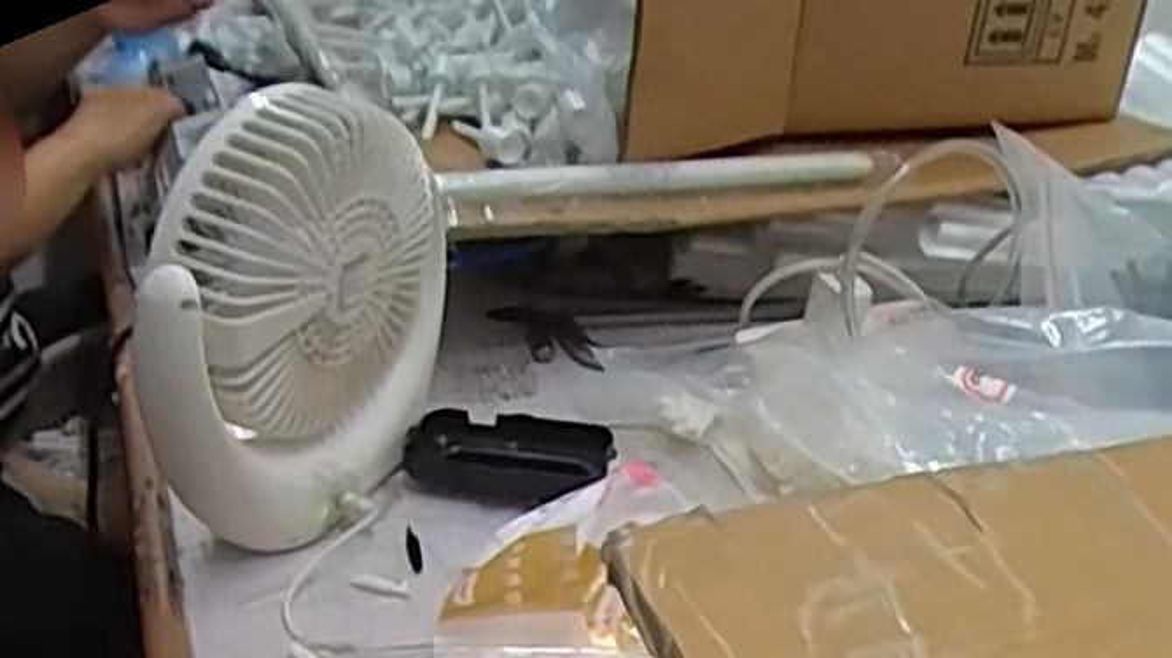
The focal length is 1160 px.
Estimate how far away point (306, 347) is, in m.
0.525
